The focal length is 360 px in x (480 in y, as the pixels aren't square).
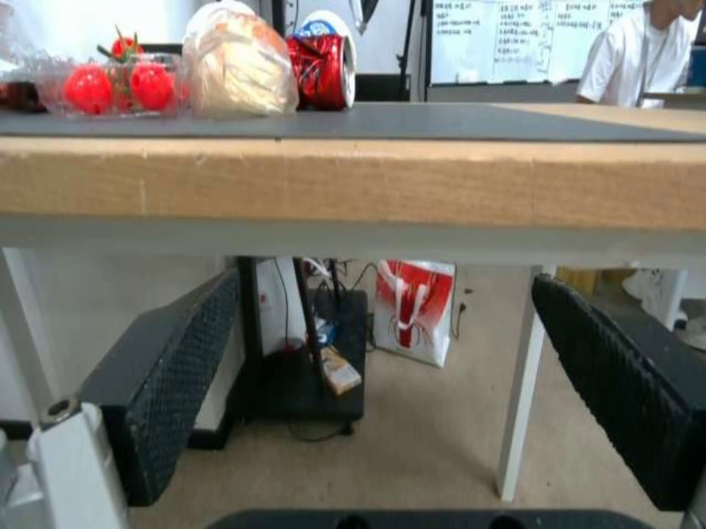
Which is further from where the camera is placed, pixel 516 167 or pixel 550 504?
pixel 550 504

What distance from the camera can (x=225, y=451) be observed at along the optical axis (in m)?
1.020

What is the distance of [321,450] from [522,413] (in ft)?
1.781

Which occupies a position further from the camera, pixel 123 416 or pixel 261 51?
pixel 261 51

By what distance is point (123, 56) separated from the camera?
0.921 ft

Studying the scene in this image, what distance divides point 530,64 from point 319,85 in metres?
2.467

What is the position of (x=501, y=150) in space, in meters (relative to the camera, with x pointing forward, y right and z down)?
(0.126, 0.052, -0.031)

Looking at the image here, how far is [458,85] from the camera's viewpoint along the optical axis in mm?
2385

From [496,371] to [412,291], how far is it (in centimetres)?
39.2

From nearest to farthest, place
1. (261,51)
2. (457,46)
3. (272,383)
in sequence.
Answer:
(261,51)
(272,383)
(457,46)

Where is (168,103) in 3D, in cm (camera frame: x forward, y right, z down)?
(25.7, -13.4, -8.9)

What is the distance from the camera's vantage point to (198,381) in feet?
0.278

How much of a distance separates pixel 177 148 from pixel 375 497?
0.910 meters

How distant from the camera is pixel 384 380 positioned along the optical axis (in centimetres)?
128.3

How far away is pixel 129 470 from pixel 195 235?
102 millimetres

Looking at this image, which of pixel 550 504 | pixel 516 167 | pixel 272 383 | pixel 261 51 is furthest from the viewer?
pixel 272 383

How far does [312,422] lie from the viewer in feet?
3.653

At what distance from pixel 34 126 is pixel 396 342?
4.136 feet

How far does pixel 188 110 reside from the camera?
0.256 metres

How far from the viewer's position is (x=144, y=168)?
0.442 feet

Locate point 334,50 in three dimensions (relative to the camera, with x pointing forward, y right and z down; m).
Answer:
(0.330, -0.018, -0.151)

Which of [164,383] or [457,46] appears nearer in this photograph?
[164,383]

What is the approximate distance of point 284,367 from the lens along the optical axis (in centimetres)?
119.4
